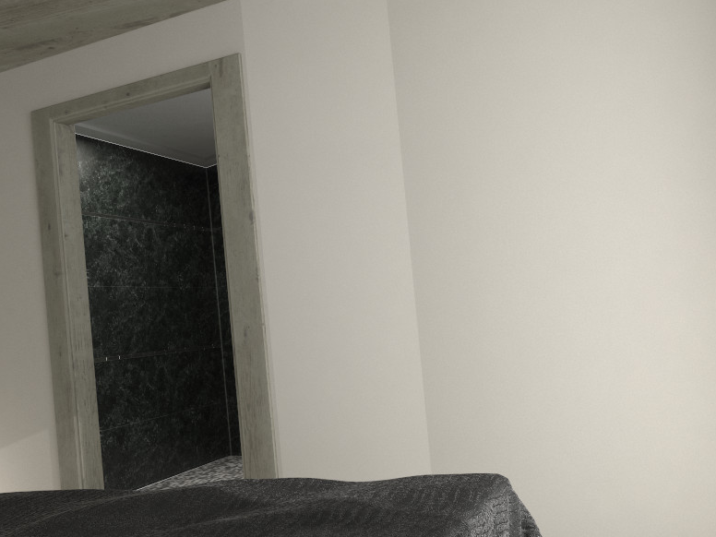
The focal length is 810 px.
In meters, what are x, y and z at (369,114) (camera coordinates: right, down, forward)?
(0.06, -0.71, 3.77)

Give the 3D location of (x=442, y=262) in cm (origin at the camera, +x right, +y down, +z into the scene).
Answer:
(38, -3, 359)

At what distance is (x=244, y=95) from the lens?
4024 millimetres

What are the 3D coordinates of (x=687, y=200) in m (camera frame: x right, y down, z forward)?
(1.28, -0.27, 3.02)

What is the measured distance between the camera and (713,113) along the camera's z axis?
117 inches

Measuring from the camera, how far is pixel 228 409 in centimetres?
796

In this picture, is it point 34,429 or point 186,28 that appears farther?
point 34,429

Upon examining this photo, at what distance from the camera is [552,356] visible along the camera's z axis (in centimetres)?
331

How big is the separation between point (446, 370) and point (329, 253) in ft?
2.56

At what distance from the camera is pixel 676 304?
3.04m

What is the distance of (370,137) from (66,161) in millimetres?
1945

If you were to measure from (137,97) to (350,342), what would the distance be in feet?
5.78

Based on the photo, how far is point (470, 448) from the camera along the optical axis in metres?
3.51

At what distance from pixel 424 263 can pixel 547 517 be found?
1.23m

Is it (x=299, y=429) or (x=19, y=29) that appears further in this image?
(x=19, y=29)

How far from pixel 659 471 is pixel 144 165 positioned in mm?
5404

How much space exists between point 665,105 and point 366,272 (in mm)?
1506

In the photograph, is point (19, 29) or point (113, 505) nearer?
point (113, 505)

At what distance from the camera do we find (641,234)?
3.12m

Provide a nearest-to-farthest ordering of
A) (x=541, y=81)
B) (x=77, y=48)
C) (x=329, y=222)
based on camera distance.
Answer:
(x=541, y=81) < (x=329, y=222) < (x=77, y=48)

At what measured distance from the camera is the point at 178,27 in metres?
4.25

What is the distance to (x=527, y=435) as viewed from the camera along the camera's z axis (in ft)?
11.1

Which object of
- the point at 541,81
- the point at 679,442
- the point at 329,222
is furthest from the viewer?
the point at 329,222
